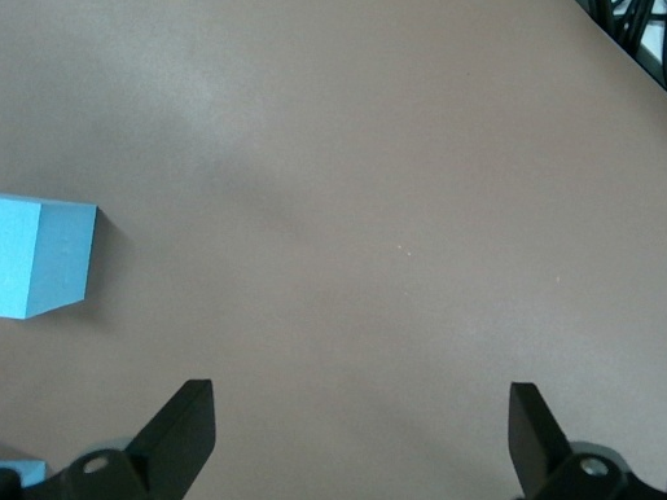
Question: To aim at the light blue block seen at <33, 241>, where should the TCP go, across and up or down? Use a full sentence.
Answer: To aim the arm at the light blue block seen at <33, 241>, jog it 6.8 in left and 1.7 in up.

Question: How far ahead of the fingertips, along the gripper's axis, is the light blue block seen at <33, 241>? Use a full sentence.
Answer: In the pointing direction, the distance still to close between the jaws and the light blue block seen at <33, 241> is 3.6 in.

